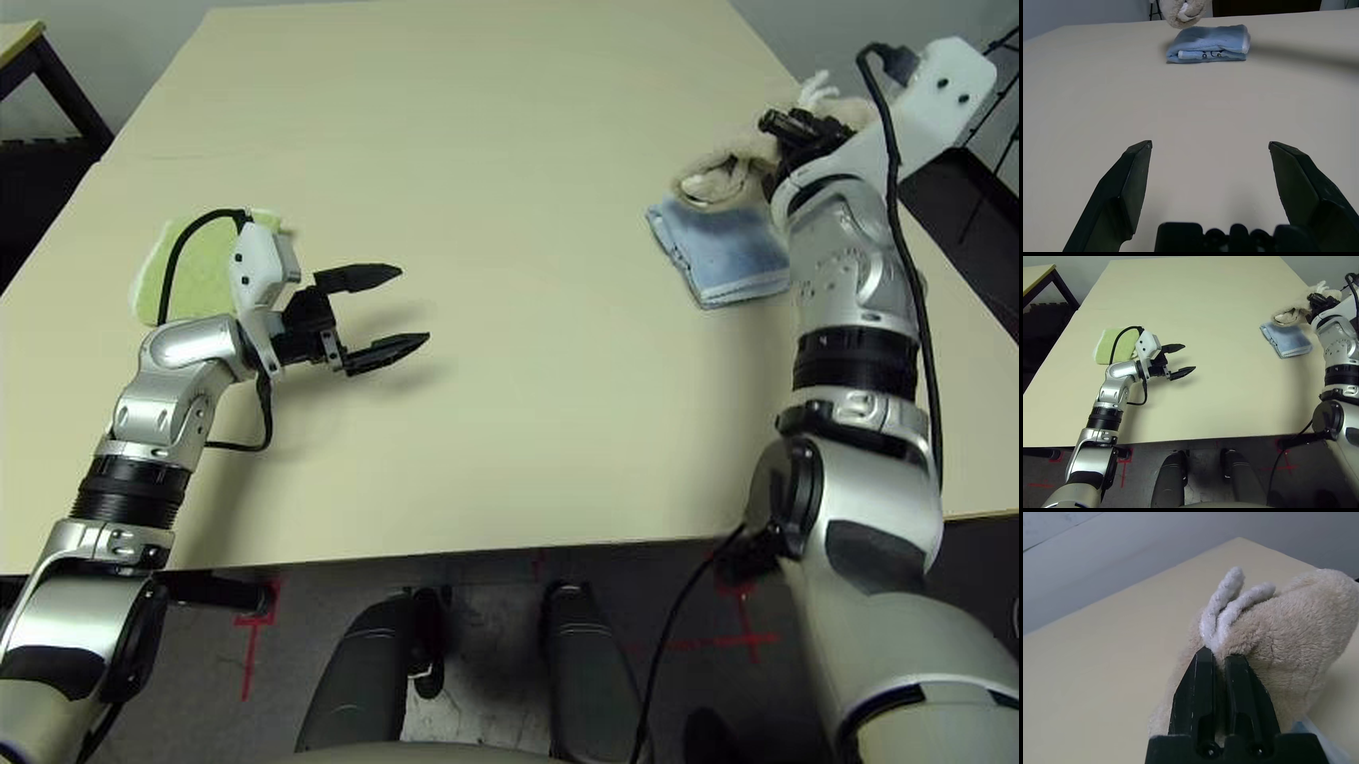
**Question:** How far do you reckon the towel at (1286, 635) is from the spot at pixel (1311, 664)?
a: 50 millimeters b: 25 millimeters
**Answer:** b

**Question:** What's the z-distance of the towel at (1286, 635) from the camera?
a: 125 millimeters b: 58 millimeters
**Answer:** a

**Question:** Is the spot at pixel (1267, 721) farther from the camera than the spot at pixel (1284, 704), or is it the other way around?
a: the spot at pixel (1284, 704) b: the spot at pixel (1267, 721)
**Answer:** a

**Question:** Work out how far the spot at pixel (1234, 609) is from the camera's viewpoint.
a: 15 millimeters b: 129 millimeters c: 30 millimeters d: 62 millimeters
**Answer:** b

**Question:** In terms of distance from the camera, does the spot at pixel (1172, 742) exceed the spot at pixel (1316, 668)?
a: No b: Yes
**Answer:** a

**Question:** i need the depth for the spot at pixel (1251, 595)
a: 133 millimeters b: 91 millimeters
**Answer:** a

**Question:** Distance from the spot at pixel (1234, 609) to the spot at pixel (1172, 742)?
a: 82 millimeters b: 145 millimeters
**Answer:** a

